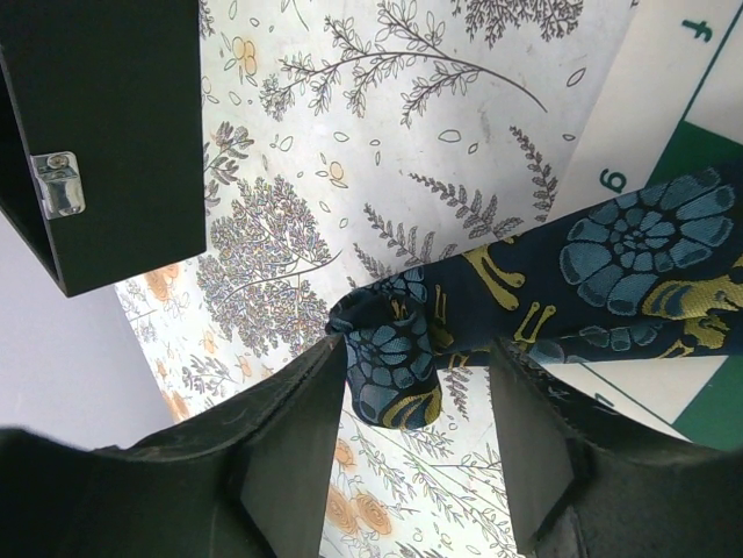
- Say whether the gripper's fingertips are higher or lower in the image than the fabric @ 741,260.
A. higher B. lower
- B
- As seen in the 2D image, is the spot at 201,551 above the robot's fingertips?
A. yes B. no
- B
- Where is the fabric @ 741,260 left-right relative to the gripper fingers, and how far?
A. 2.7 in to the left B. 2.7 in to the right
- B
